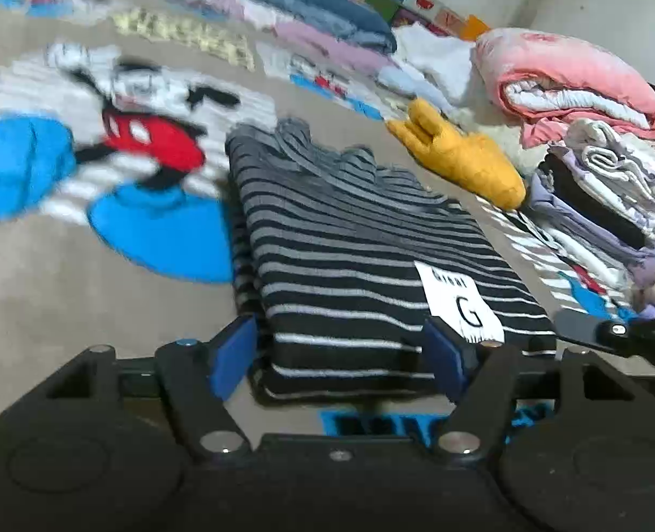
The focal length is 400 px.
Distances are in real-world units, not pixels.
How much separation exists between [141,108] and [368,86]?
2.470 ft

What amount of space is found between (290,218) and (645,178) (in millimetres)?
647

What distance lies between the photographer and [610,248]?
569 millimetres

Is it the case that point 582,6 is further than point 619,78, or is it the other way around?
point 582,6

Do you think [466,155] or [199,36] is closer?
[466,155]

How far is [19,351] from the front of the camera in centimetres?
11.3

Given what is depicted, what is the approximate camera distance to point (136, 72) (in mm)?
367

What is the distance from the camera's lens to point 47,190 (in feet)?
0.579

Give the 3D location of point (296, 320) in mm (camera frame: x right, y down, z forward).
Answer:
(-11, 20, 144)

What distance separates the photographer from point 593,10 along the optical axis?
4.054 ft

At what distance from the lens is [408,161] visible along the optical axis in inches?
20.69

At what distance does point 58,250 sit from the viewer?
0.507 feet

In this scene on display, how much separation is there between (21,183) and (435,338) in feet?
0.707

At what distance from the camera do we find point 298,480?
54 mm

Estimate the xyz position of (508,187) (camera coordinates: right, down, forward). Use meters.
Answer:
(0.266, -0.112, 0.540)

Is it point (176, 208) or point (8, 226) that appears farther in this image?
point (176, 208)

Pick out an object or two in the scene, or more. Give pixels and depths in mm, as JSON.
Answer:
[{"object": "folded garment", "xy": [354, 255], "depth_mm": 186}, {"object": "blanket", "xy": [16, 293], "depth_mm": 128}, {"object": "white label", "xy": [457, 302], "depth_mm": 194}]

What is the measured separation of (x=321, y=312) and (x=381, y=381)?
40mm
